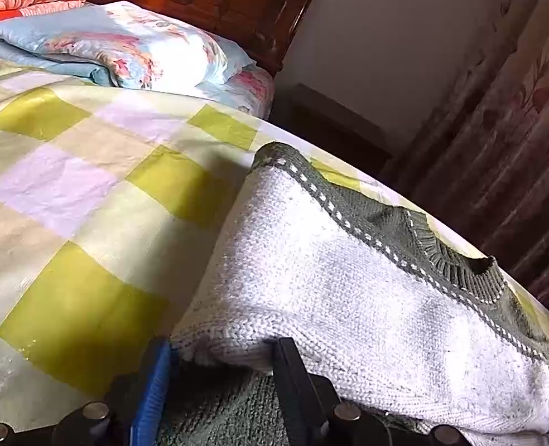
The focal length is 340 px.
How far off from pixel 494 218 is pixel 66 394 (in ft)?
3.45

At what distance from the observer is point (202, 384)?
11.2 centimetres

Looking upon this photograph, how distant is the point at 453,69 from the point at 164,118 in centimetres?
161.5

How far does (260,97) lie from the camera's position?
114.7 centimetres

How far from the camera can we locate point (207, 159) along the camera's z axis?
0.24 metres

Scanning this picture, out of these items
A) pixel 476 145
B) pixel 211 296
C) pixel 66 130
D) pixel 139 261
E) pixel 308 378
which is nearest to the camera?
pixel 308 378

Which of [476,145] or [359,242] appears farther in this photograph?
[476,145]

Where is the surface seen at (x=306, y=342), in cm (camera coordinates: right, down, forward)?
(1.3, 4.5, 12.6)

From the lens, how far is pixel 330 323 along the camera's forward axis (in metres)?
0.15

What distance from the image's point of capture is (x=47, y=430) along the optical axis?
0.06 m

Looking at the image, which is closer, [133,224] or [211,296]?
[211,296]

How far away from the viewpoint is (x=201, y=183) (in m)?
0.22

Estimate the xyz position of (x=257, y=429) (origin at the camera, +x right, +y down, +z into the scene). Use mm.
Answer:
(-4, 76, 111)

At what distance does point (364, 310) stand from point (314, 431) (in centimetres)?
10.4

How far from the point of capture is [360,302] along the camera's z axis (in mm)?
172

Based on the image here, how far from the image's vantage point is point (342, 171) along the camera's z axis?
345mm

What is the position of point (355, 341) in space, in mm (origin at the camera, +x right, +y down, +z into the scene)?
(38, 53, 147)

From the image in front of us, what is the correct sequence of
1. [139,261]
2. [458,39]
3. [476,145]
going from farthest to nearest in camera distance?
1. [458,39]
2. [476,145]
3. [139,261]

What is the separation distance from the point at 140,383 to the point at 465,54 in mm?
1803

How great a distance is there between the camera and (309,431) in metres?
0.07

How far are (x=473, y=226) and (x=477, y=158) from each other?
0.918 feet

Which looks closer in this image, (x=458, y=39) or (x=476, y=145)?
(x=476, y=145)

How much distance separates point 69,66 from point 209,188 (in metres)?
0.57
